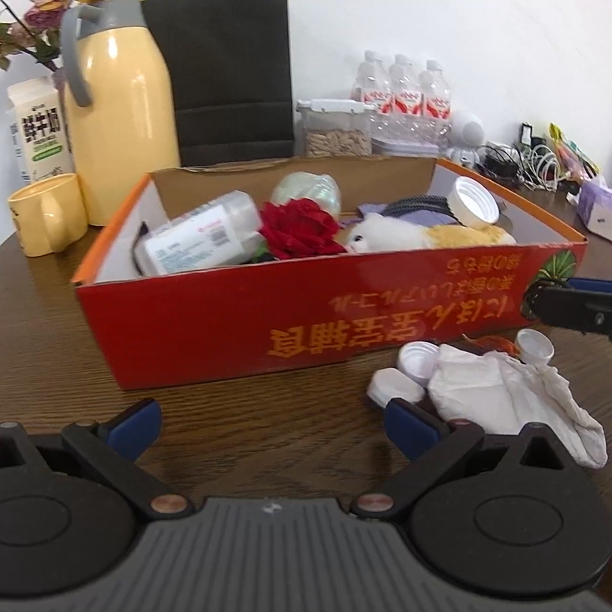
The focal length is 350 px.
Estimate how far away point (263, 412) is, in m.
0.170
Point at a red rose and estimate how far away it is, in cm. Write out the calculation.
Position in the image: (298, 228)
Edges: (259, 232), (338, 224)
Apparent size = √((338 − 259)² + (232 − 224)²) = 79 px
Real size ≈ 5.0 cm
Depth = focal length × real size / apparent size = 350 × 5.0 / 79 = 22.2 cm
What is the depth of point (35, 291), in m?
0.281
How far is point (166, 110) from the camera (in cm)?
36.3
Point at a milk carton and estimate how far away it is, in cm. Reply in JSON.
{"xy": [36, 116], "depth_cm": 35.1}
